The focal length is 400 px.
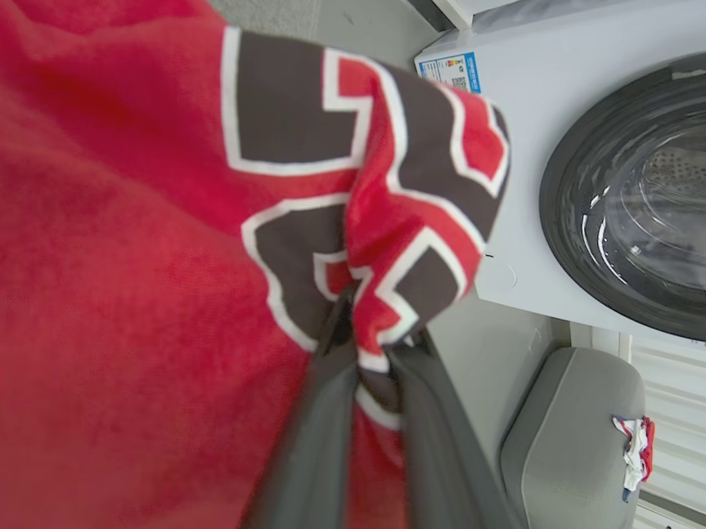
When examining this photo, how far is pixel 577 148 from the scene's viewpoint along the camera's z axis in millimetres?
555

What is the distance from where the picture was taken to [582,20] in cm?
49.5

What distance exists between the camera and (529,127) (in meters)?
0.59

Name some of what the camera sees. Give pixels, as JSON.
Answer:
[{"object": "garment", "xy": [54, 267]}, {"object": "grey seat", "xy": [568, 455]}]

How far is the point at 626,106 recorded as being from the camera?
1.622 feet

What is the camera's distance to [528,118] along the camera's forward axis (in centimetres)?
59.1
